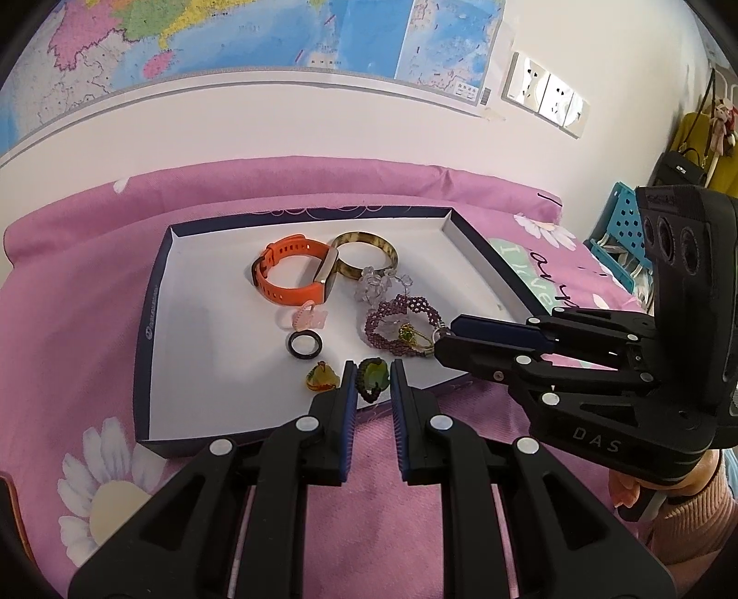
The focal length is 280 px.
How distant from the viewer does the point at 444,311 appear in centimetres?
22.7

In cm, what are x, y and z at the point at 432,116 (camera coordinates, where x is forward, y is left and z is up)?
(31.7, -8.2, 24.2)

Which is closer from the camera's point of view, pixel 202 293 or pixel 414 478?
pixel 414 478

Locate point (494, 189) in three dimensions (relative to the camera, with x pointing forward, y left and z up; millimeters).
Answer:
(416, -204, 181)

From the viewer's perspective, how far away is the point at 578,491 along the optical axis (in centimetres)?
4.3

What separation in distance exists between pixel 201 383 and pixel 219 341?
0.032 m

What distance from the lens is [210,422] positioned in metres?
0.128

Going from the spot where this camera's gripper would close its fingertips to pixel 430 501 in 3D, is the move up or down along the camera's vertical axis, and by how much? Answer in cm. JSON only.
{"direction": "down", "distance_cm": 7.8}

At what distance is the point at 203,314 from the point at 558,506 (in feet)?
0.701

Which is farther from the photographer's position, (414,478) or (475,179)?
(475,179)

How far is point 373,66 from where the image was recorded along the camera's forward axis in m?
0.246

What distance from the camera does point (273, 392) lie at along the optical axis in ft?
0.497

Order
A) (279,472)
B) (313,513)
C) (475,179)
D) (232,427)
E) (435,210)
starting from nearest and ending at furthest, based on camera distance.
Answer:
1. (279,472)
2. (313,513)
3. (232,427)
4. (435,210)
5. (475,179)

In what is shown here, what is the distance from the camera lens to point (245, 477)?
2.43 inches

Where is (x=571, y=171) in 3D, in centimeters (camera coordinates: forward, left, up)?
(46.7, -44.4, 28.1)

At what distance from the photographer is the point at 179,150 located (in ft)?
0.774

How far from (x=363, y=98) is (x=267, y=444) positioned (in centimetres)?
34.6

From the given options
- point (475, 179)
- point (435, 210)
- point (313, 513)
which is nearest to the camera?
point (313, 513)

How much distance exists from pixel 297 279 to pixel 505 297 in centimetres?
18.9

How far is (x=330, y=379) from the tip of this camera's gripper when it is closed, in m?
0.037

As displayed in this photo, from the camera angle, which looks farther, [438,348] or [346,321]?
[346,321]

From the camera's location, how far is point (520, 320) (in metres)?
0.235

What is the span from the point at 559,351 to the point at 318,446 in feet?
0.453

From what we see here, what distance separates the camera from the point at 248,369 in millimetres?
157

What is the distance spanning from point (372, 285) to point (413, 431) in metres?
0.138

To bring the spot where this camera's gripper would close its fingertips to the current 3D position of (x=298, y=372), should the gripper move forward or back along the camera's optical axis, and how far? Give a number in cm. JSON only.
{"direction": "forward", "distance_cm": 3.4}

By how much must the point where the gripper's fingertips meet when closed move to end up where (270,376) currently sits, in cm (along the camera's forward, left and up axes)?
(2.7, 6.0, -1.3)
